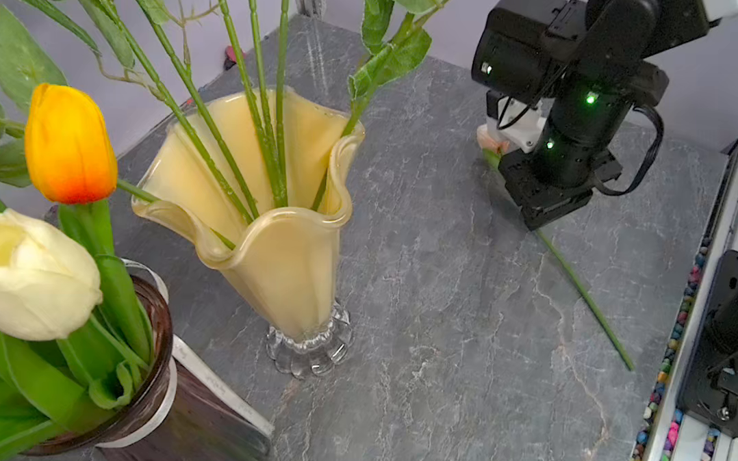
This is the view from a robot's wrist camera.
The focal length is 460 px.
What's the distance from my viewpoint to the spot at 676,13? Roughly is fine. Reply in plain English.
Close to 29 centimeters.

Give me the range from the camera to the dark purple vase. Roughly is fine. Reply in plain English.
Estimated at 30 centimeters.

Based on this photo, what's the distance between the spot at 524,74 and the spot at 379,214? Roughly is fine. Reply in plain English.
I get 25 centimeters.

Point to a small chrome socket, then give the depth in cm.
I can't find the small chrome socket in this picture.

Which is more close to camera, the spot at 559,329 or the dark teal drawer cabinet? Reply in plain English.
No dark teal drawer cabinet in view, so I can't say.

Locate a pale yellow vase and estimate the distance from the camera (cm).
286,274, 31 centimeters

